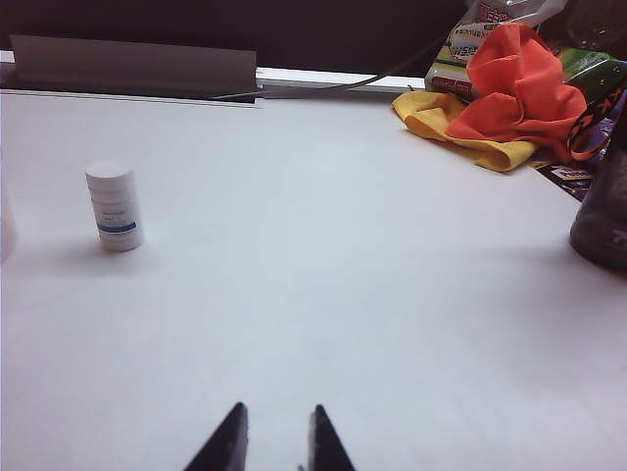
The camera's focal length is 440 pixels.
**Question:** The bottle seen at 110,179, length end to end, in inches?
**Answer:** Best guess, 2.7 inches.

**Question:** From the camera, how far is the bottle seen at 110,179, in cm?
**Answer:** It's roughly 31.5 centimetres from the lens.

